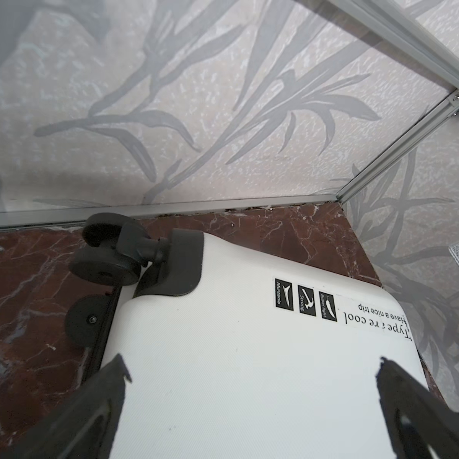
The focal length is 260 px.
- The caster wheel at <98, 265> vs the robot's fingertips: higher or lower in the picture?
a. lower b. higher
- b. higher
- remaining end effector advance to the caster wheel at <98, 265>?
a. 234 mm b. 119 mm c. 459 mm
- b. 119 mm
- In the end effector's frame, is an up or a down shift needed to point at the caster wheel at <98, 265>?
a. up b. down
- b. down
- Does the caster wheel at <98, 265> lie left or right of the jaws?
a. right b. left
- b. left
